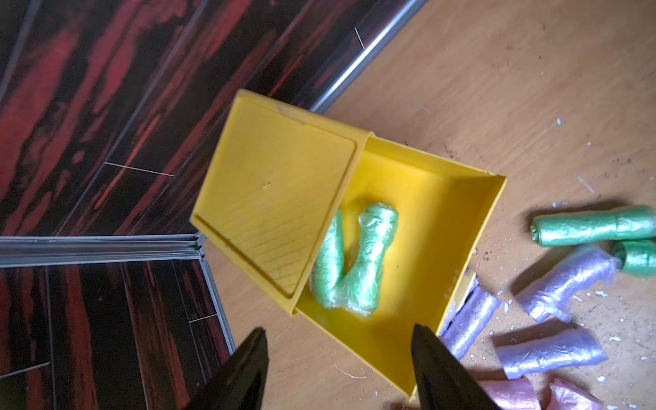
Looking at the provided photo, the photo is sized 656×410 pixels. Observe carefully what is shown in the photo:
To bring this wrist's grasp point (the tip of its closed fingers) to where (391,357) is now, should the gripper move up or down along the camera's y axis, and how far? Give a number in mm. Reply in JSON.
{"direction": "down", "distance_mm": 84}

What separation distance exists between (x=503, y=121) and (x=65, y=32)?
1.811 ft

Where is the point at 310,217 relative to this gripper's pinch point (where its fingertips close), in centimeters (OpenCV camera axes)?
(-2.6, -4.1, 13.5)

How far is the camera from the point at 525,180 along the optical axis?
0.338 m

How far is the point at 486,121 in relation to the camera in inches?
14.47

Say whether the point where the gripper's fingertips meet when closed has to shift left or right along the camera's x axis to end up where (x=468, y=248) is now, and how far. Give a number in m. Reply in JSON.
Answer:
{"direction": "right", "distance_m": 0.112}

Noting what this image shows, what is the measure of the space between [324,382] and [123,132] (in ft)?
1.700

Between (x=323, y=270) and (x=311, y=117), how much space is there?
15.3 cm

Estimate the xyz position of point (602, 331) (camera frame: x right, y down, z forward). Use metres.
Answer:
(0.336, 0.147, 0.289)

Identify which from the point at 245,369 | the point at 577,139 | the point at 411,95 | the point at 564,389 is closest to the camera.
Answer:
the point at 245,369

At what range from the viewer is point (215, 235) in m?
0.285

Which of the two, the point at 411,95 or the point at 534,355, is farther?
the point at 411,95

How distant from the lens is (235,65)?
358mm

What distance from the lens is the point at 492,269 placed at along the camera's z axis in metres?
0.344

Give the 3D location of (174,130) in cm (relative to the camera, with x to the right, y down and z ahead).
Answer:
(-26.9, -12.1, 38.2)

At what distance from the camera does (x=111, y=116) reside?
1.033 feet

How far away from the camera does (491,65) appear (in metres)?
0.373

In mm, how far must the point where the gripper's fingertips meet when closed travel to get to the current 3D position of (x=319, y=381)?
435

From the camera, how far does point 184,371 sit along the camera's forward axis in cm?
50.8

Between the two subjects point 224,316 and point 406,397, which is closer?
point 406,397

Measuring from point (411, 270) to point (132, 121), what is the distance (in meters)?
0.427

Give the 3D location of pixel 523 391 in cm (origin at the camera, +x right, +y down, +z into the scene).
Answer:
(24.2, 22.3, 29.6)

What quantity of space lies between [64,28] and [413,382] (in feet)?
1.333

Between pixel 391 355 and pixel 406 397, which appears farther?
pixel 391 355

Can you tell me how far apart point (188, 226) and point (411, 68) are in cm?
63.2

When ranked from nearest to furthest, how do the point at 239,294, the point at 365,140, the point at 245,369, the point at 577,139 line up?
the point at 245,369 → the point at 365,140 → the point at 577,139 → the point at 239,294

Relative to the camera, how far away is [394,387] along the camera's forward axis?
0.384 metres
